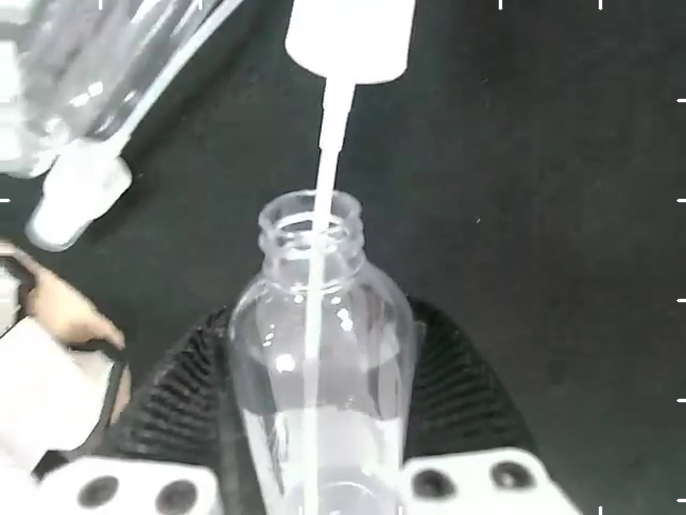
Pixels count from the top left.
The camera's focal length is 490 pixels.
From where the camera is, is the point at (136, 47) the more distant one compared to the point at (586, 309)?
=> No.
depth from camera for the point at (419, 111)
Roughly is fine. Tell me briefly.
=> Depth: 0.16m.
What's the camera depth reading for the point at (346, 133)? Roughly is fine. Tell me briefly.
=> Maybe 0.17m.
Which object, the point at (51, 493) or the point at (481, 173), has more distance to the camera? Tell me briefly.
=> the point at (481, 173)
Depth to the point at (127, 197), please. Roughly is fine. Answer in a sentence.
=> The depth is 0.19m.
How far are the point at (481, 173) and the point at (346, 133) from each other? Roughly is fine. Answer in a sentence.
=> The distance is about 0.05m.
